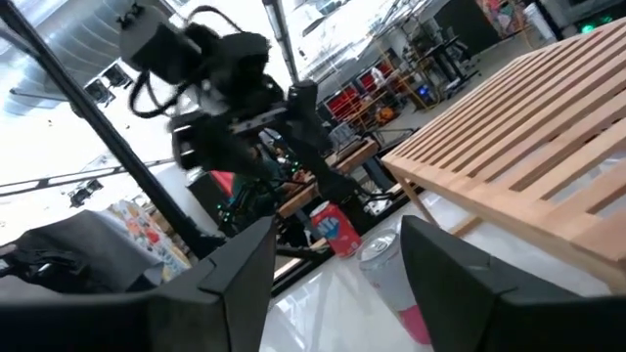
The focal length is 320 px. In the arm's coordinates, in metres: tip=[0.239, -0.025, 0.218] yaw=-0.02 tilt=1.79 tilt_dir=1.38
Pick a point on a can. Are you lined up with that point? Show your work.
Can: at (392, 269)
Where the gripper would land if lowered straight down: below the picture
Offset right in the picture ≈ 0.002 m
Offset up in the picture ≈ 0.209 m
Picture right, in the arm's axes = (cos(yaw), sin(yaw)) = (cos(-0.02), sin(-0.02)) = (1.000, -0.020)
Picture up, in the arm's axes = (-sin(yaw), cos(yaw)) = (0.020, 1.000)
Move = offset right · picture right + offset up · picture up = 0.002 · (1.000, -0.020) + 0.209 · (0.020, 1.000) = (0.006, 0.209) m
Goal = tip + move = (0.239, -0.025) + (0.006, 0.209) = (0.245, 0.184) m
Distance to move = √(0.006² + 0.209²) = 0.209 m
Lined up (within 0.02 m)? 0.209 ≥ 0.02, so no
